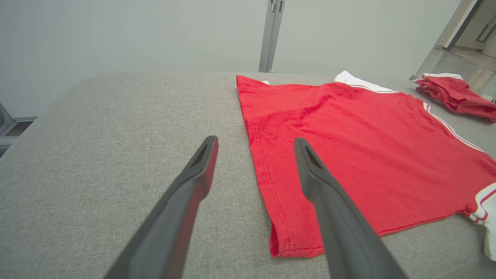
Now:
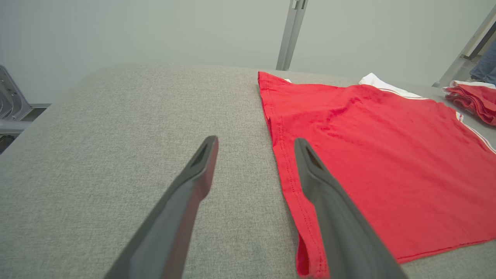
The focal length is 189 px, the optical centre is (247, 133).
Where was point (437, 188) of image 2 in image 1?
[400, 173]
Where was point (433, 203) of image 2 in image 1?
[396, 186]
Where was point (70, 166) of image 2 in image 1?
[60, 175]
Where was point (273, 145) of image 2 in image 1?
[250, 143]
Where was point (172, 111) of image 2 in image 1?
[155, 117]
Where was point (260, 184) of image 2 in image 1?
[238, 179]
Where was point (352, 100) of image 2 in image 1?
[325, 98]
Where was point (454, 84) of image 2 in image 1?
[423, 77]
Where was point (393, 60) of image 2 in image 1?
[370, 56]
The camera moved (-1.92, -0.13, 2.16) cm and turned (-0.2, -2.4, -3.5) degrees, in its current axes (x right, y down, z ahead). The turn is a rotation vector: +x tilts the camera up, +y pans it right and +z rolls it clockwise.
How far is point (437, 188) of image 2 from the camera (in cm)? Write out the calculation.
Same point in image 1: (400, 173)
Lens distortion: too large to triangulate
Depth by eye: about 22.9 cm
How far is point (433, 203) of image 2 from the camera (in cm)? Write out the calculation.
Same point in image 1: (396, 186)
Lens distortion: too large to triangulate
Depth by eye: about 21.5 cm
